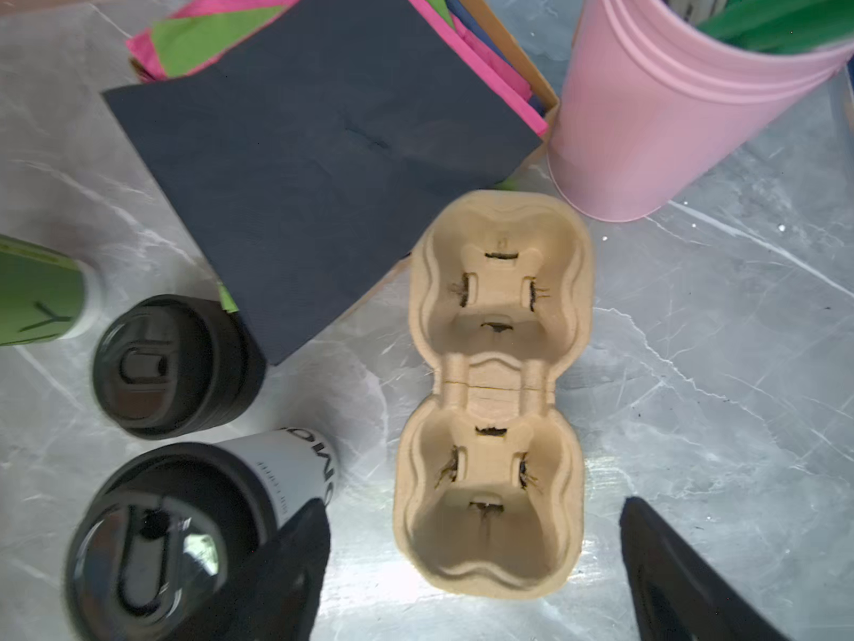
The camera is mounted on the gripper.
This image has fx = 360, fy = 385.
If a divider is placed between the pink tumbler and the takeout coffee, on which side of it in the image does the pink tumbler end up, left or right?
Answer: Right.
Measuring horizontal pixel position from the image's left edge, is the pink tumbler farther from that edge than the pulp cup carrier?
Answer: Yes.
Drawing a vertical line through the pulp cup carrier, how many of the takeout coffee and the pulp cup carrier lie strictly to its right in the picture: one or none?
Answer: None.
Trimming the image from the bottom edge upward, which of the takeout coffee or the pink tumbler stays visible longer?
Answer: The pink tumbler.
